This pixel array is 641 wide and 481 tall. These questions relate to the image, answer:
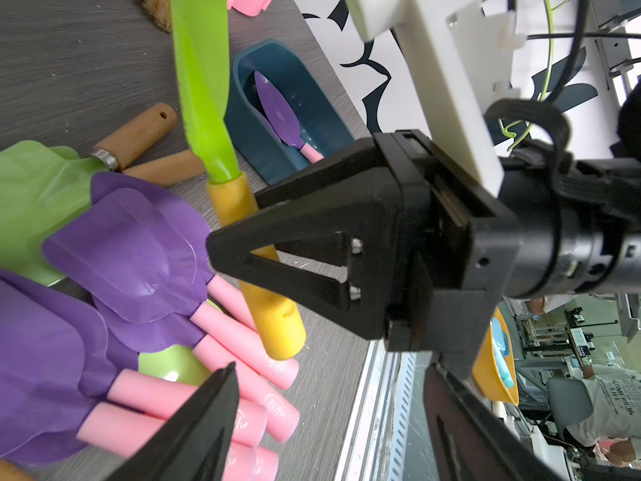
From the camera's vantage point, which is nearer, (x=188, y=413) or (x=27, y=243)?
(x=188, y=413)

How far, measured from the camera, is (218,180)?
0.10 meters

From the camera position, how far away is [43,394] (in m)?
0.15

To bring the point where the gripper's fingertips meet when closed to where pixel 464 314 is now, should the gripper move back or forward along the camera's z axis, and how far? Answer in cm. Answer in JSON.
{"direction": "back", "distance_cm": 1.9}

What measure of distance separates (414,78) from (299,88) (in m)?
0.35

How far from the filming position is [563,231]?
90 mm

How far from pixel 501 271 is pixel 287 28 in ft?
1.93

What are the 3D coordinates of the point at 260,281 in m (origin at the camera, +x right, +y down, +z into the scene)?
(-0.025, 0.016, 0.114)

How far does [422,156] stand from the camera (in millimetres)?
96

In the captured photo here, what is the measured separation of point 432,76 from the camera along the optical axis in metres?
0.08

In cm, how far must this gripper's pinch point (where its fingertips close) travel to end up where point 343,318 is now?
2.3

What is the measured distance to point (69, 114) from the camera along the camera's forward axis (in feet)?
0.69

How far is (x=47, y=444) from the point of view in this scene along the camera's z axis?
0.495 ft

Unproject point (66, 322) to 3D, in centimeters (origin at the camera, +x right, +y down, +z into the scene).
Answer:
(-15.1, 4.5, 16.5)

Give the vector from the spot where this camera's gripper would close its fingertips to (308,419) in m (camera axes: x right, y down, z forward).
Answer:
(-0.015, 0.132, 0.197)

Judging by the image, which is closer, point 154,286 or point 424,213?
point 424,213

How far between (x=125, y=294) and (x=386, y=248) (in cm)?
19.1

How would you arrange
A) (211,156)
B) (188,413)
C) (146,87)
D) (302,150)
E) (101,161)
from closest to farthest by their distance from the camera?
1. (188,413)
2. (211,156)
3. (101,161)
4. (146,87)
5. (302,150)

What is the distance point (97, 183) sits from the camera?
0.19m

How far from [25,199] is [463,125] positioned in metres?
0.24

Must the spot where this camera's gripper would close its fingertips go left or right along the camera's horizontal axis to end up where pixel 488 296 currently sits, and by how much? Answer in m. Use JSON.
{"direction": "right", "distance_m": 0.044}

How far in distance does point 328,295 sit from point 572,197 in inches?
3.66

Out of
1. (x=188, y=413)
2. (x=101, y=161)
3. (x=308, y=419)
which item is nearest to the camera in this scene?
(x=188, y=413)

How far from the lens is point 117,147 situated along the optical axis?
0.679ft

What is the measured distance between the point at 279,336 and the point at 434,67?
123mm

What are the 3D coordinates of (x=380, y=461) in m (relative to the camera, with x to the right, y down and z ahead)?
(0.077, 0.266, 0.352)

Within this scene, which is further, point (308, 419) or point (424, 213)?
point (308, 419)
